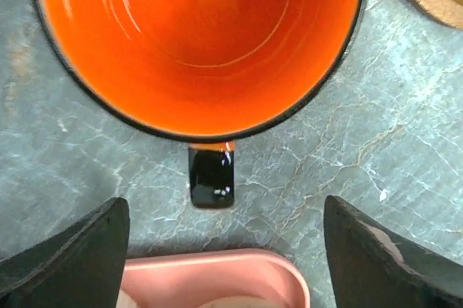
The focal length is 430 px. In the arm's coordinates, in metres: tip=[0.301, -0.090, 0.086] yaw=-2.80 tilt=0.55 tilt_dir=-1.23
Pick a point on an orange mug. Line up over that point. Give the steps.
Orange mug: pixel (200, 0)
Spot straight below the gripper: (224, 205)
Offset right in the image ≈ -0.010 m
Offset up in the image ≈ 0.067 m
Image right, in the arm's axes = (cos(yaw), sin(yaw)) = (cos(-2.80), sin(-2.80)) = (-0.942, -0.335)
Image up, in the arm's axes = (-sin(yaw), cos(yaw)) = (0.335, -0.942)
Move = offset right × image right + offset up × image up = -0.010 × (-0.942, -0.335) + 0.067 × (0.335, -0.942) = (0.032, -0.060) m
Target = tip + move = (0.301, -0.090) + (0.032, -0.060) = (0.333, -0.150) m
Distance to move = √(0.032² + (-0.060)²) = 0.068 m
Already lined up (within 0.02 m)? 0.068 ≥ 0.02, so no
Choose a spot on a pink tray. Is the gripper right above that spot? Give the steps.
Pink tray: pixel (177, 282)
Spot straight below the gripper: (224, 205)
Offset right in the image ≈ -0.029 m
Offset up in the image ≈ -0.087 m
Image right, in the arm's axes = (cos(yaw), sin(yaw)) = (cos(-2.80), sin(-2.80)) = (-0.942, -0.335)
Image up, in the arm's axes = (-sin(yaw), cos(yaw)) = (0.335, -0.942)
Move = offset right × image right + offset up × image up = -0.029 × (-0.942, -0.335) + (-0.087) × (0.335, -0.942) = (-0.002, 0.092) m
Target = tip + move = (0.301, -0.090) + (-0.002, 0.092) = (0.299, 0.002) m
Distance to move = √((-0.002)² + 0.092²) = 0.092 m
Lined up (within 0.02 m)? 0.092 ≥ 0.02, so no
